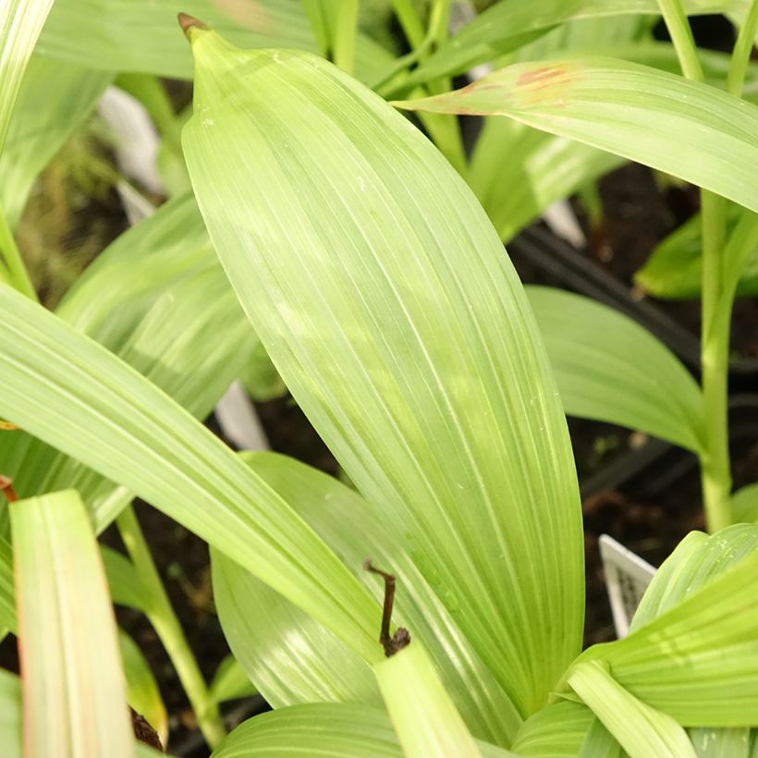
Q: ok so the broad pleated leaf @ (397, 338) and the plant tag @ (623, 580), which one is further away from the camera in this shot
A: plant tag
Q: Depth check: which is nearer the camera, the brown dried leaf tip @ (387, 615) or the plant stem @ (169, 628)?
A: brown dried leaf tip
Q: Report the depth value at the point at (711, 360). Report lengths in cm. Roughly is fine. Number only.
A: 41
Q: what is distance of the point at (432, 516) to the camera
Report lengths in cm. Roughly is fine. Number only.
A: 32
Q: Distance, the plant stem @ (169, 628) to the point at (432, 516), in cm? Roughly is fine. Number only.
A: 17
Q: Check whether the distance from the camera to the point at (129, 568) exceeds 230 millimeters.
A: yes
